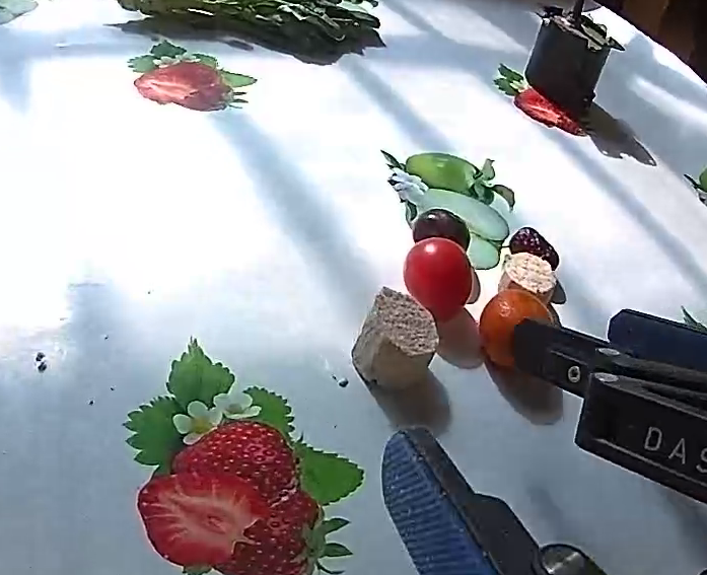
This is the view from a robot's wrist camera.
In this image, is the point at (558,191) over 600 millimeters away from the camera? nope
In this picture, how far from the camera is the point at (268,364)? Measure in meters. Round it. Roughly 0.23 meters from the viewpoint.
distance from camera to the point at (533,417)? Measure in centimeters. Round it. About 24 centimeters from the camera.
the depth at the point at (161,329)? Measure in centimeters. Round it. Its depth is about 22 centimeters.
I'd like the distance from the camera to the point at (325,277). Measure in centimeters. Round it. 26 centimeters from the camera.
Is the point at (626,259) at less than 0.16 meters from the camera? nope
